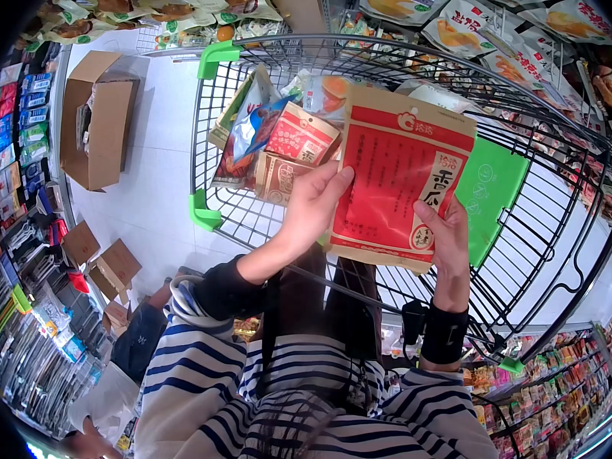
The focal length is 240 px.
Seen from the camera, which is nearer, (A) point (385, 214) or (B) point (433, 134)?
(B) point (433, 134)

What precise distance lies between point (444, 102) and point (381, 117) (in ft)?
1.12

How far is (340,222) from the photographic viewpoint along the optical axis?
0.879 ft

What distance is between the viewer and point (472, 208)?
0.41m

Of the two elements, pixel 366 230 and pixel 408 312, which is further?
pixel 408 312

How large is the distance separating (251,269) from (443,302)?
0.824ft

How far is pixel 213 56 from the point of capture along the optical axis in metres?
0.29

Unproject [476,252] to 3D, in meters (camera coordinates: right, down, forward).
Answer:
(0.360, 0.047, 0.402)

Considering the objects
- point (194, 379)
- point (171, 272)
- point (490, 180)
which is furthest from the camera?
point (171, 272)

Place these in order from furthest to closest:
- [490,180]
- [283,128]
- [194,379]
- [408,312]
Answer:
1. [283,128]
2. [490,180]
3. [408,312]
4. [194,379]

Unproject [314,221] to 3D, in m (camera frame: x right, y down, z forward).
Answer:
(0.008, -0.008, 0.233)

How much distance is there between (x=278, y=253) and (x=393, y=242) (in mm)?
133

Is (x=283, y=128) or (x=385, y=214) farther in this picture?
(x=283, y=128)

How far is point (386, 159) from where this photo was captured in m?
0.22

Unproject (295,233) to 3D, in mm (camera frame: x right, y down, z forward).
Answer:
(-11, 4, 242)

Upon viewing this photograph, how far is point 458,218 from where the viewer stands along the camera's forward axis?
0.768 feet

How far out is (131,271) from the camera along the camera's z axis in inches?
56.66

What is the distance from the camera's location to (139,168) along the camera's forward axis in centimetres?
106.6

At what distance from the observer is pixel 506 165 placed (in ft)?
1.07

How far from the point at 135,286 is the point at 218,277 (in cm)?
198.3

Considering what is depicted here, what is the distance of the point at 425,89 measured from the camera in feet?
1.26

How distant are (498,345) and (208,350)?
0.52 m

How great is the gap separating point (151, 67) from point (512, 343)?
125.41 inches
